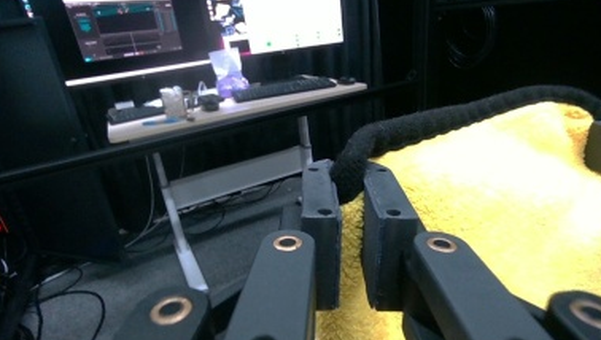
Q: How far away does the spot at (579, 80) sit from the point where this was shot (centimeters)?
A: 102.3 centimeters
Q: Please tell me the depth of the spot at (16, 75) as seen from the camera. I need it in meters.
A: 1.270 meters
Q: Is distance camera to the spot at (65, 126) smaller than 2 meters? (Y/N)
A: Y
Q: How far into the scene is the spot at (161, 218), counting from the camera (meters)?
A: 1.924 meters
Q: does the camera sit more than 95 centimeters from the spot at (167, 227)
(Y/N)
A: Y
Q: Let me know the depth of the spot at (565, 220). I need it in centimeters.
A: 13.0 centimeters
